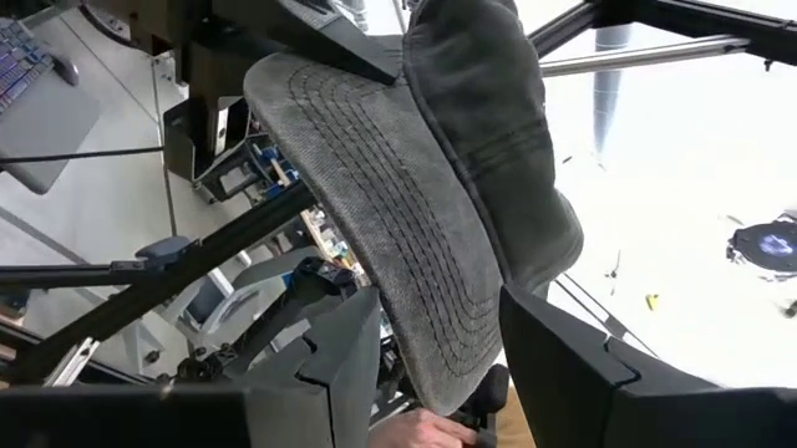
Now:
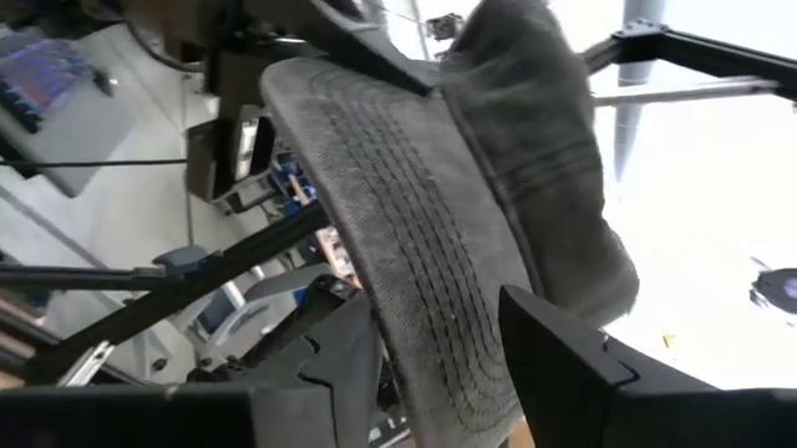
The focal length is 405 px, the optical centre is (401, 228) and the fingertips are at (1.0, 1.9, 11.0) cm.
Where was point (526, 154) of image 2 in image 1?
[483, 137]
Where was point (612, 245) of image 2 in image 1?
[559, 210]
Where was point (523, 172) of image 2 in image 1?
[482, 153]
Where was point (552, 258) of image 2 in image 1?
[508, 224]
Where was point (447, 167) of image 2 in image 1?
[416, 155]
